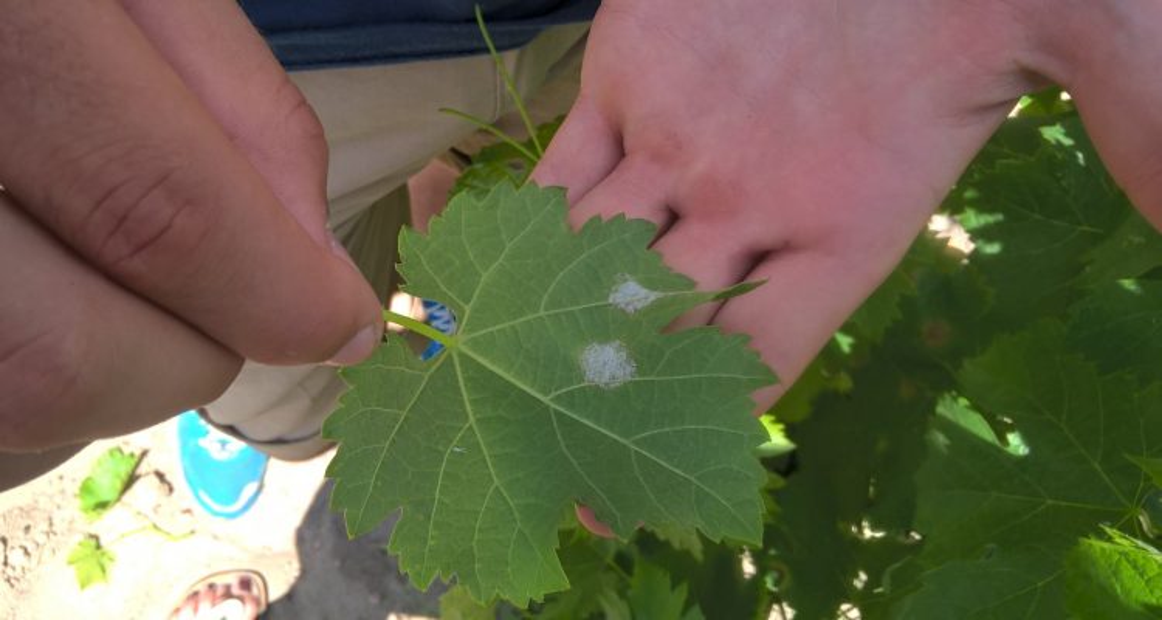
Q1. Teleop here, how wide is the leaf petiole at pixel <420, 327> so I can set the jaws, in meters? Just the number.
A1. 0.003

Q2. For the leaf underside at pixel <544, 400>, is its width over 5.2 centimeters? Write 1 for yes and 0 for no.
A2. 1

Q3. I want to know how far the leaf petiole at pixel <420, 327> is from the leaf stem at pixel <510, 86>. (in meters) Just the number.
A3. 0.103

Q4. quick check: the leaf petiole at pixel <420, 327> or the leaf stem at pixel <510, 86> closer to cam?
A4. leaf petiole

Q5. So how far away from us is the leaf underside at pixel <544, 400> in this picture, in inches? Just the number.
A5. 12.8

